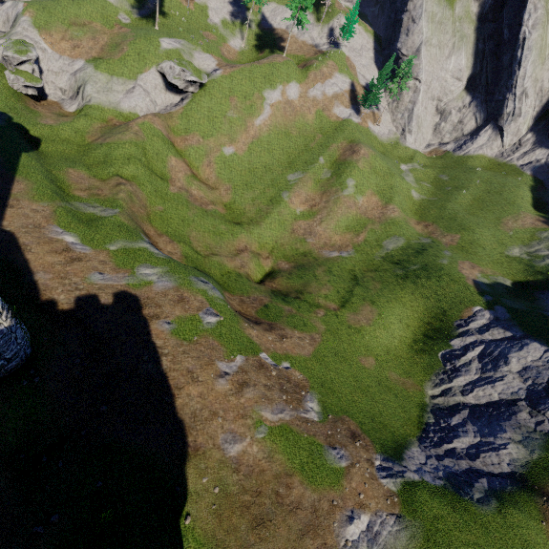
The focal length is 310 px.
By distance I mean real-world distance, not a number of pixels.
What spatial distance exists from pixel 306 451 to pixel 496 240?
1785 inches

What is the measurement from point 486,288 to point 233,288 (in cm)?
3055

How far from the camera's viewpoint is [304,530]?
15.3 meters

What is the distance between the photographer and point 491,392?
28549 millimetres

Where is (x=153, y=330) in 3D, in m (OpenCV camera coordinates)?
(-8.73, 4.06, 21.58)

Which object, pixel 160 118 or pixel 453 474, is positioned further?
pixel 160 118

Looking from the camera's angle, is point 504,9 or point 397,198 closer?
point 397,198

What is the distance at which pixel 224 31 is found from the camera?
6024 cm

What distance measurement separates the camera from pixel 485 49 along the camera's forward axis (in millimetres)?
63266

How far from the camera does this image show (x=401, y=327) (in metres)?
35.4

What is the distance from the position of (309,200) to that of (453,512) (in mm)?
40713

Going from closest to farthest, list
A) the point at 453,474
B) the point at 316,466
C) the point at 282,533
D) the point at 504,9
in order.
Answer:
the point at 282,533
the point at 316,466
the point at 453,474
the point at 504,9

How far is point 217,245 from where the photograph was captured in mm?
38970

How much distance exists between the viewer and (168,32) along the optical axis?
5241 centimetres

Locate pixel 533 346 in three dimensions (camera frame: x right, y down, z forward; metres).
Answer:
(25.07, 6.99, 30.23)

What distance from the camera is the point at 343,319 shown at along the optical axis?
3433 cm

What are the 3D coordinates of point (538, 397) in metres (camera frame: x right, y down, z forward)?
(22.78, 10.67, 26.78)

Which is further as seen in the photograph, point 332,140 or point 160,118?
point 332,140

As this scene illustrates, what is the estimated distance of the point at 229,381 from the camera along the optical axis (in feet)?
67.9

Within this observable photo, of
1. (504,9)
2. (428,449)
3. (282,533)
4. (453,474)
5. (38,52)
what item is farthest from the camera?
(504,9)

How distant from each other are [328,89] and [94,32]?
40.2 m

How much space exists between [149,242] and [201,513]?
22948mm

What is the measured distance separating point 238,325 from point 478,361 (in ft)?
80.4
